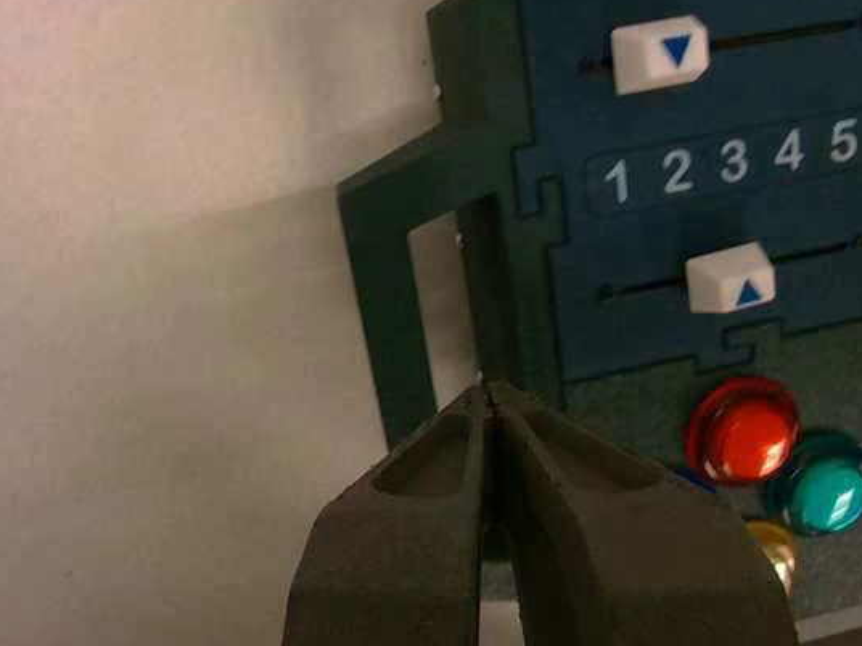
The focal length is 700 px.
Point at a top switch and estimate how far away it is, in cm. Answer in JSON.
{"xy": [660, 50], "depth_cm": 15.3}
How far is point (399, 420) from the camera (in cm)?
18.8
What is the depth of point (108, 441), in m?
0.26
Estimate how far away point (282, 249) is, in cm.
24.8
